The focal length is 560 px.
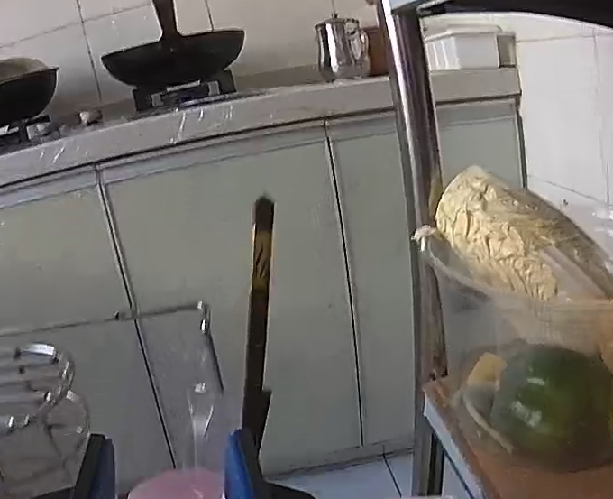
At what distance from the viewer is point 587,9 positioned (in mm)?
433

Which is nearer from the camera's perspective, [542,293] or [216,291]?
[542,293]

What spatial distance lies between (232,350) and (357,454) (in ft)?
1.228

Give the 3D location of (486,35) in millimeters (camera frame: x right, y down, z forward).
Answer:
(341, -385, 925)

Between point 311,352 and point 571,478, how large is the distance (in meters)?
0.704

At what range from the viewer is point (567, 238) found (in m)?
0.428

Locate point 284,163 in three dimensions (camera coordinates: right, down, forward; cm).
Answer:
(-3.4, -14.4, 93.6)

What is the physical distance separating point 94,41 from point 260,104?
2.339ft

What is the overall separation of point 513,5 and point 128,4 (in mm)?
1181

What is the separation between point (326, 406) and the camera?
3.554 feet

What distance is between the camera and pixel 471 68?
37.01 inches

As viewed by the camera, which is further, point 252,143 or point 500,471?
point 252,143

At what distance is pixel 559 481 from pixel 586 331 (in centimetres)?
11.5

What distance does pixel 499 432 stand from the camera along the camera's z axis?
41.2cm

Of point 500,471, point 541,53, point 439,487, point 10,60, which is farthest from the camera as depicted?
point 10,60

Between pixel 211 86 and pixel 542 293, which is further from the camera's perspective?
pixel 211 86

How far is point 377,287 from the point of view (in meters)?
1.027

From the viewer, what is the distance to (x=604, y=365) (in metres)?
0.382

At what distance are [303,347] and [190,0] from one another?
0.942 metres

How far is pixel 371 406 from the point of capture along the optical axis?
43.38 inches

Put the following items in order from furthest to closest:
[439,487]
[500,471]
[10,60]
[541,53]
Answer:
[10,60] > [541,53] > [439,487] > [500,471]

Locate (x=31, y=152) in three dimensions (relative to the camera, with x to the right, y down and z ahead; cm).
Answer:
(-45.3, -17.3, 84.5)

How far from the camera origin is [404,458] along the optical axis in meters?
1.158
